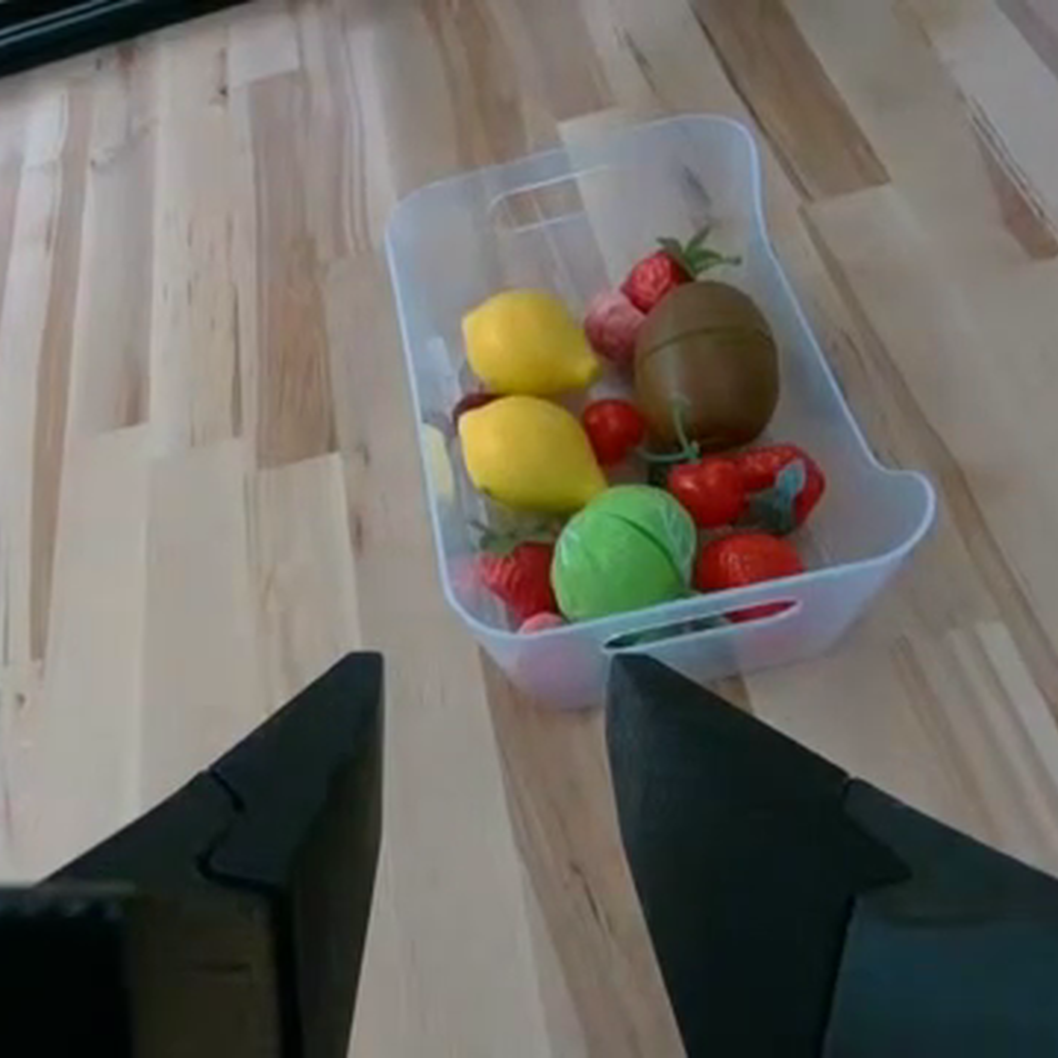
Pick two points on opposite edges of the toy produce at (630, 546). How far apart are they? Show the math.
True size ~ 4.7 cm
Endpoints: (553, 566), (696, 530)
Size in the image = sqrt((696 - 553)**2 + (566 - 530)**2) = 147 px
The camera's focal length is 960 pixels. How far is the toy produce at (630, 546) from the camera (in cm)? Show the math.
Distance = focal length * true size / size in the image = 960 * 4.7 / 147 = 30.7 cm
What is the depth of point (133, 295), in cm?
48.6
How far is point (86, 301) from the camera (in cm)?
49.1
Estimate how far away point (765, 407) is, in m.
0.335
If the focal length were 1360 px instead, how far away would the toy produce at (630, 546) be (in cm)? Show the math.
Distance = focal length * true size / size in the image = 1360 * 4.7 / 147 = 43.5 cm
